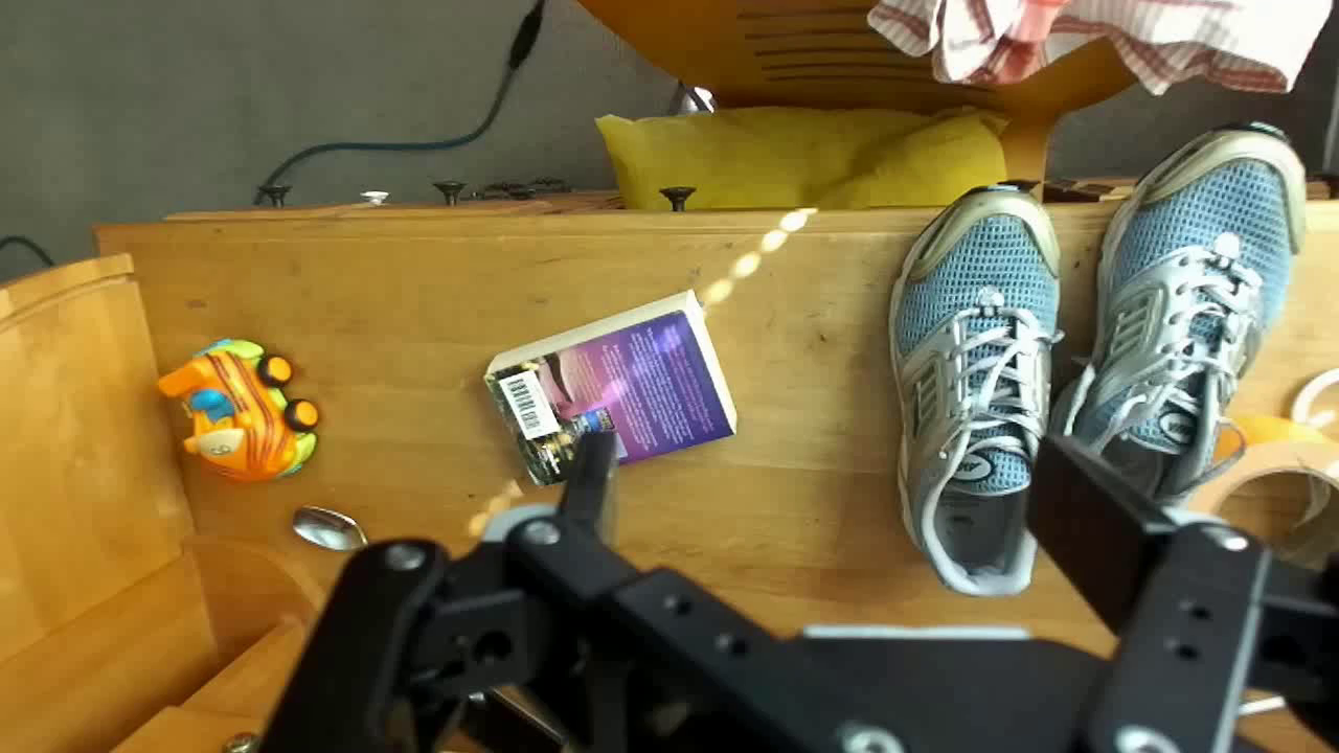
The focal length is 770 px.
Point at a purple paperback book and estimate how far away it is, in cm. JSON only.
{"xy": [638, 382], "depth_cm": 56.4}
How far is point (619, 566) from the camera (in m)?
0.106
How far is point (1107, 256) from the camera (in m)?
0.486
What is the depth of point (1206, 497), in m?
0.490
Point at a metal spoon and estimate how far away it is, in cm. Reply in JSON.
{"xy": [328, 528], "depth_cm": 68.7}
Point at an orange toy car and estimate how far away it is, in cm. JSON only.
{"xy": [246, 412], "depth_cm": 62.6}
